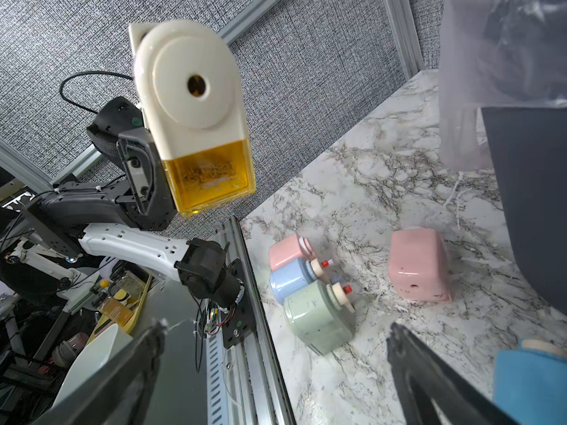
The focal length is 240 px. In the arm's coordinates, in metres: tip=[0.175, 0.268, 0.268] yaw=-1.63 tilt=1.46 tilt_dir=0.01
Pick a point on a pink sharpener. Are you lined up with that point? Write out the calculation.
Pink sharpener: pixel (419, 270)
Spot straight below the gripper: below the picture
Offset right in the picture ≈ 0.073 m
Offset up in the picture ≈ 0.134 m
Picture right, in the arm's axes = (cos(yaw), sin(yaw)) = (cos(-1.63), sin(-1.63)) = (-0.059, -0.998)
Picture up, in the arm's axes = (-sin(yaw), cos(yaw)) = (0.998, -0.059)
Move = offset right × picture right + offset up × picture up = 0.073 × (-0.059, -0.998) + 0.134 × (0.998, -0.059) = (0.129, -0.081) m
Target = tip + move = (0.175, 0.268) + (0.129, -0.081) = (0.304, 0.187) m
Length of the move = √(0.129² + (-0.081)²) = 0.152 m
Lined up (within 0.02 m)? 0.152 ≥ 0.02, so no
